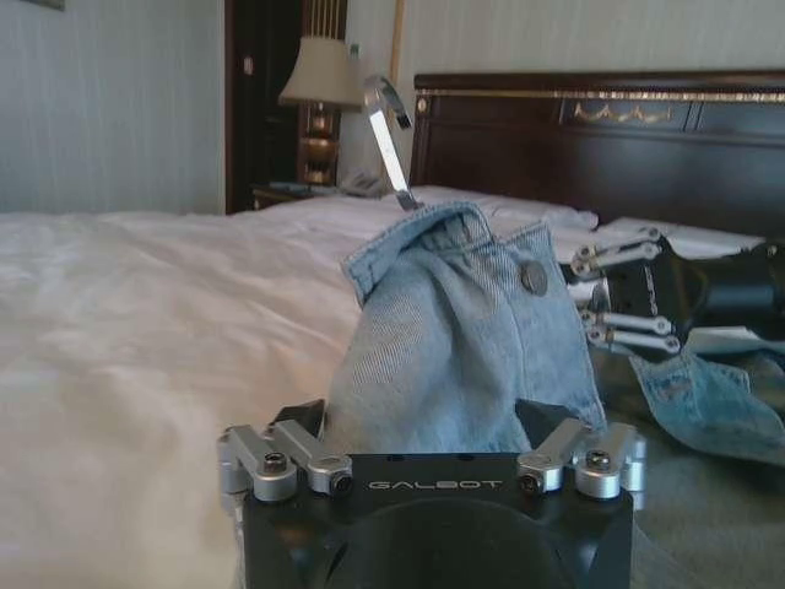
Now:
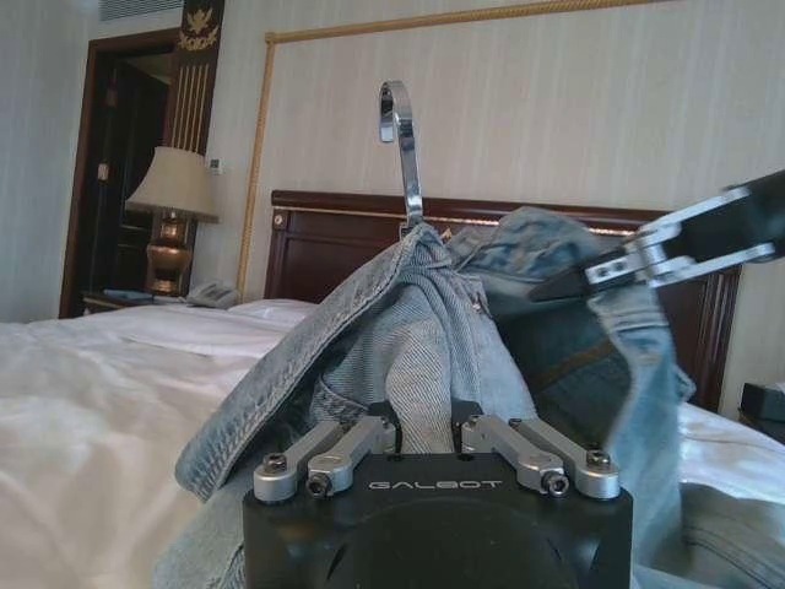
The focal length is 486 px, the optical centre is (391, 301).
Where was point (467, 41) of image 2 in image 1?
out of view
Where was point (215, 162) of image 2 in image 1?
[355, 47]
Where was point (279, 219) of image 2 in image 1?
[422, 104]
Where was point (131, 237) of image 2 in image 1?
[271, 128]
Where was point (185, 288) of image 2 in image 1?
[334, 178]
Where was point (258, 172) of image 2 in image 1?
[399, 55]
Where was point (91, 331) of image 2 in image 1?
[283, 222]
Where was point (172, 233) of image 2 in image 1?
[321, 125]
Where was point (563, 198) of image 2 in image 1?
[754, 60]
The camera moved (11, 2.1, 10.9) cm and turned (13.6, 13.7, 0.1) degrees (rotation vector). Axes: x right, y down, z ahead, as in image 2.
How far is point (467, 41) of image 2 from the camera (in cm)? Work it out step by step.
In image 1: out of view, so can't triangulate
Depth: about 196.2 cm
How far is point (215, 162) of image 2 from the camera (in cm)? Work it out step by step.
In image 1: (355, 47)
Lens distortion: small
Corrected for the turn = (355, 47) rotated by (-13.6, -13.7, -0.1) degrees = (242, 173)
Shift in x = 242 - 215 = 27 px
Pixels from centre = 242 - 391 = -149 px
Depth = (focal length * move right - pixels from centre * move ahead) / shift = (486 * 11 - (-149) * 10.9) / 27 = (5346 - (-1624.1)) / 27 = 6970.1 / 27 = 258.2 cm
